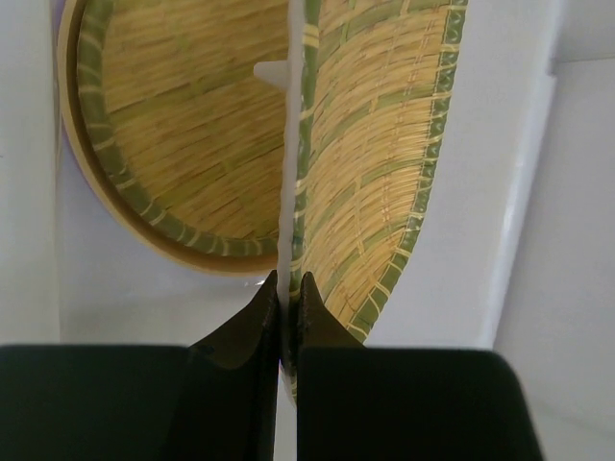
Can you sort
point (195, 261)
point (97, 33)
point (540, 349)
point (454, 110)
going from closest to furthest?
point (97, 33)
point (195, 261)
point (454, 110)
point (540, 349)

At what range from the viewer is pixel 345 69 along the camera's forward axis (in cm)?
14.3

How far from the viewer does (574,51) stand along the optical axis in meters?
0.564

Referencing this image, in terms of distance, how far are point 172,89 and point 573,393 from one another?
2.510 ft

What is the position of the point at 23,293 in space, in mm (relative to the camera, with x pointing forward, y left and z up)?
(190, 145, -30)

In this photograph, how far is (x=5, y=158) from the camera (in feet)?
0.570

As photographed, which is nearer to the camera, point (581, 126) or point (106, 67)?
point (106, 67)

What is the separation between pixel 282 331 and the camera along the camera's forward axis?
0.292ft

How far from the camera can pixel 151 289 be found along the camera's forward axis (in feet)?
0.765

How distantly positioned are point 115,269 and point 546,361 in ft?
2.374

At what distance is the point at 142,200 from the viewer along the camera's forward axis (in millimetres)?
180

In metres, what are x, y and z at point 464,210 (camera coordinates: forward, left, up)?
(0.291, -0.122, 0.018)

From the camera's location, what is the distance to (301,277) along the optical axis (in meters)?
0.124

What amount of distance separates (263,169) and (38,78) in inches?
4.69

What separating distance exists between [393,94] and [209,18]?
10.3cm

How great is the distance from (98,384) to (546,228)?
2.475 feet

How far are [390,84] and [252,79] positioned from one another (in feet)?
0.276

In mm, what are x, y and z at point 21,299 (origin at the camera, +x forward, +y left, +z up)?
(191, 146, -33)

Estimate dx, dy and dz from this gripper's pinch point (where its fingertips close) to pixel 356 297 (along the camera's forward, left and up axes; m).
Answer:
(0.074, -0.035, -0.021)

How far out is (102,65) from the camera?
6.36 inches

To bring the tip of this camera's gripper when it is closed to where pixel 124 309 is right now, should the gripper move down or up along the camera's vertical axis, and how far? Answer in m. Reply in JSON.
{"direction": "down", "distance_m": 0.029}

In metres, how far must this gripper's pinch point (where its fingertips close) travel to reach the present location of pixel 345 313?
0.077

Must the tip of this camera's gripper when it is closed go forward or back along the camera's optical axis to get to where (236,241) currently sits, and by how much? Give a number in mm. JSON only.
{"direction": "forward", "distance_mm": 71}

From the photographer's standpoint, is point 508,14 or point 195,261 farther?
point 508,14

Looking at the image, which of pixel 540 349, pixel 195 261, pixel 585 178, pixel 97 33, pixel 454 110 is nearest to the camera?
pixel 97 33

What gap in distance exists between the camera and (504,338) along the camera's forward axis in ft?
2.326
